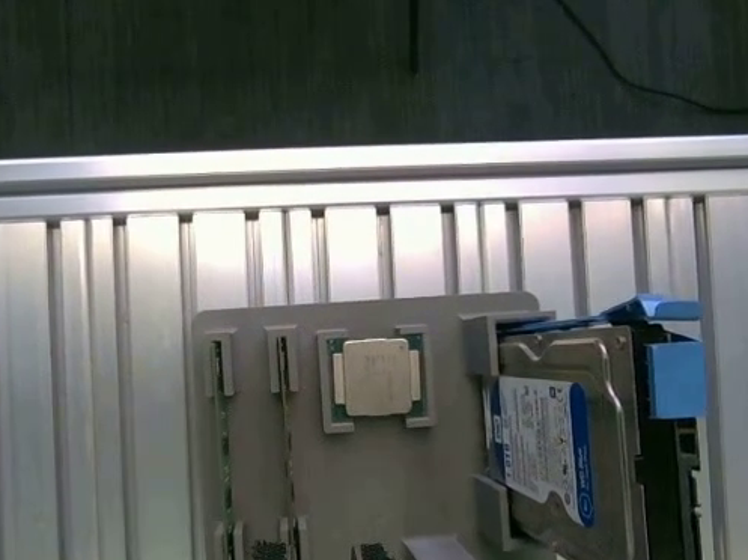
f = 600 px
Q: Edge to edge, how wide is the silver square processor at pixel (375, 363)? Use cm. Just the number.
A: 3.7
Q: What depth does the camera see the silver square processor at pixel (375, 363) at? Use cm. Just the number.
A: 33.6
